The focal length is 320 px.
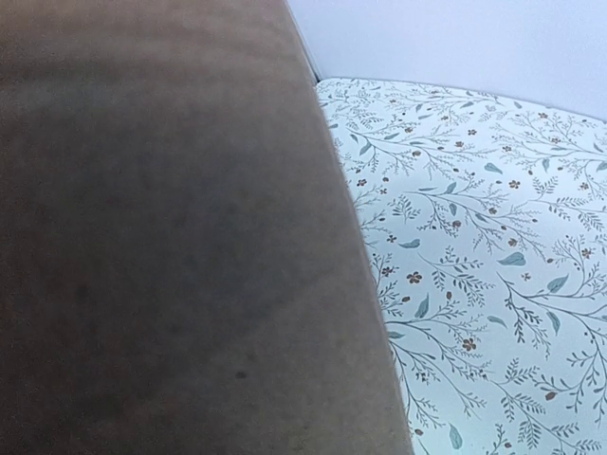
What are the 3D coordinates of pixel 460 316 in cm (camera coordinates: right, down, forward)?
(16.4, 9.6, 30.6)

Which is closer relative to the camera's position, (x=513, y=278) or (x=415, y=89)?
(x=513, y=278)

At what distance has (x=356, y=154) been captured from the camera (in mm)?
560

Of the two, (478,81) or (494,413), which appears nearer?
(494,413)

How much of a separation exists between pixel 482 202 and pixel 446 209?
51 millimetres

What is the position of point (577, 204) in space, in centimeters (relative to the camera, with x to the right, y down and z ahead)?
(35.3, -2.8, 31.6)

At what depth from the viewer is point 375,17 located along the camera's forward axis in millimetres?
597

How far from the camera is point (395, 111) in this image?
1.993ft

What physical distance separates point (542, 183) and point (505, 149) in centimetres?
9.3

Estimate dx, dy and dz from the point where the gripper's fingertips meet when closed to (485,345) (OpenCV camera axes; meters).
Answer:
(0.179, 0.067, 0.181)

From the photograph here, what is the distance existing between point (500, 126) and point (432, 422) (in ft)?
1.522

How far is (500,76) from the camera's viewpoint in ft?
1.606

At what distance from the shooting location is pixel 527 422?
0.676 ft

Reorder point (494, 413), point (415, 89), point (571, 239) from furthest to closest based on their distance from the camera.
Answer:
point (415, 89) > point (571, 239) > point (494, 413)

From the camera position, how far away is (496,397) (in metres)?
0.235

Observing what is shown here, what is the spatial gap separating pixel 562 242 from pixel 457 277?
0.468 feet

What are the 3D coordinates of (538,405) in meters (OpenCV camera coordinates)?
(0.214, 0.165, 0.211)

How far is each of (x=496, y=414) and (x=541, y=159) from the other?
0.359 metres

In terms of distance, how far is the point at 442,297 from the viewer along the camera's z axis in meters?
0.329

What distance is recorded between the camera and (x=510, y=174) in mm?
393

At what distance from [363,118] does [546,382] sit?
565 millimetres

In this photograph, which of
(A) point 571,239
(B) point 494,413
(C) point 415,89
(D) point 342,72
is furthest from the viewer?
(D) point 342,72

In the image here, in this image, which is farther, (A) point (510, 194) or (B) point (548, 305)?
(A) point (510, 194)

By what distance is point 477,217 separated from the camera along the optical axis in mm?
375

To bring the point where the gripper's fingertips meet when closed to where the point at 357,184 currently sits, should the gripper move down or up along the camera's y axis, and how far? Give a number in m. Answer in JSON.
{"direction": "up", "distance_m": 0.118}

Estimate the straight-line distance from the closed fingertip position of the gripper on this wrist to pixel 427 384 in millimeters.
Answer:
240
